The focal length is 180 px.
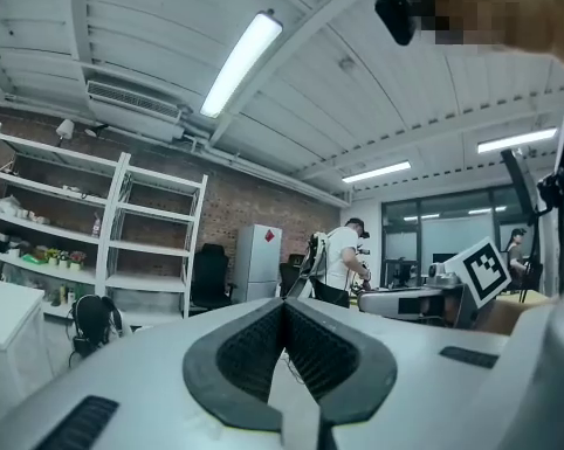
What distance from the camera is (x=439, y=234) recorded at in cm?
325.7

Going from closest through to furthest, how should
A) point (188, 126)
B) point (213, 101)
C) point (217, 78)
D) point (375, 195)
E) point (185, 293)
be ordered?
point (217, 78), point (213, 101), point (185, 293), point (188, 126), point (375, 195)

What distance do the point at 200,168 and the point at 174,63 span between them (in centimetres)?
163.6

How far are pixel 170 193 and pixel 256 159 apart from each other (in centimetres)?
179.7

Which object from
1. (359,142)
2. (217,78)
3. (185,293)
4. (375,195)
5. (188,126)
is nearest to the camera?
(217,78)

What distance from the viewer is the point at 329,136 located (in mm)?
2449

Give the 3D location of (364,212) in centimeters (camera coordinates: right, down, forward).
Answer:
(224.5, -33.4, 454.9)

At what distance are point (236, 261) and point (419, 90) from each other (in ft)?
11.078

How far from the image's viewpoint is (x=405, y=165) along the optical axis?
225.7 centimetres

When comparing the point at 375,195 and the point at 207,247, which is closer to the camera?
the point at 207,247

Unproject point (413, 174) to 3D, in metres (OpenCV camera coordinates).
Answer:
(2.864, -1.058, 3.235)

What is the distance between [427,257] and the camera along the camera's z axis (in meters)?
3.373

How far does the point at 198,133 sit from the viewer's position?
2.238 m

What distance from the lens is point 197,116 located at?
84.11 inches

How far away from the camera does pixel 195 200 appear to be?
2552mm

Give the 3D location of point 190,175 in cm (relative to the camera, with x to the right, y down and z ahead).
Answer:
(-147.7, -78.0, 257.2)

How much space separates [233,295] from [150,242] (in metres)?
1.500

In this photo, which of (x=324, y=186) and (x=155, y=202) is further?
(x=324, y=186)

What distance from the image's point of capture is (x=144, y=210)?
1.633 meters

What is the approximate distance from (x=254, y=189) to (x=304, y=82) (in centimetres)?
211.2

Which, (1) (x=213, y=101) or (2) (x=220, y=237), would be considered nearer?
(1) (x=213, y=101)

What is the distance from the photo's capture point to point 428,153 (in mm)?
2409

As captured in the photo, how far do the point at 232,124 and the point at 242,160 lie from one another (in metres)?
0.589
